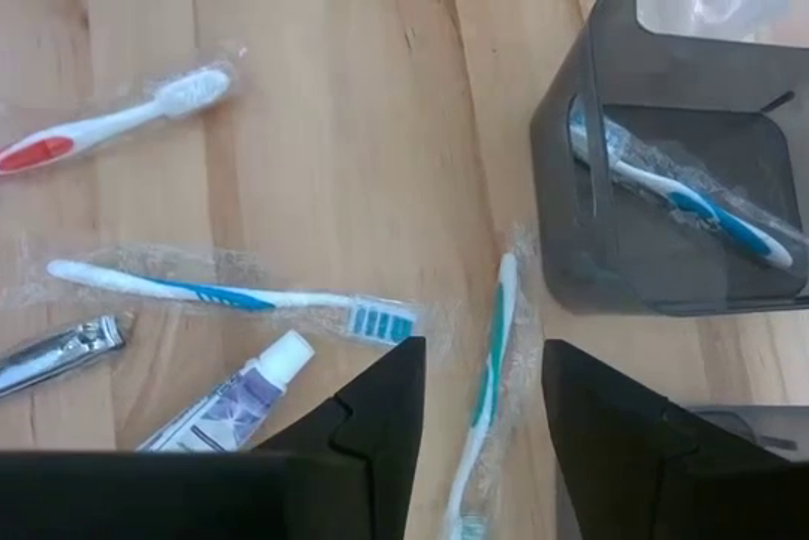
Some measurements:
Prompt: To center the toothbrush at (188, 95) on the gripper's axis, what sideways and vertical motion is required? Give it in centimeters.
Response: left 13.5, then up 5.4

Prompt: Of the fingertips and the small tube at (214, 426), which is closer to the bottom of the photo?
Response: the small tube at (214, 426)

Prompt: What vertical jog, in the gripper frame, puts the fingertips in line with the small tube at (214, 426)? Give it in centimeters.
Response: down 7.4

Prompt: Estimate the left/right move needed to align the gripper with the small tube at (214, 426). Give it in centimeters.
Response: left 10.7

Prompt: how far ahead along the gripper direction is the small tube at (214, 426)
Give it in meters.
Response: 0.069

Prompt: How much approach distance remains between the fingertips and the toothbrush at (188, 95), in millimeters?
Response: 150

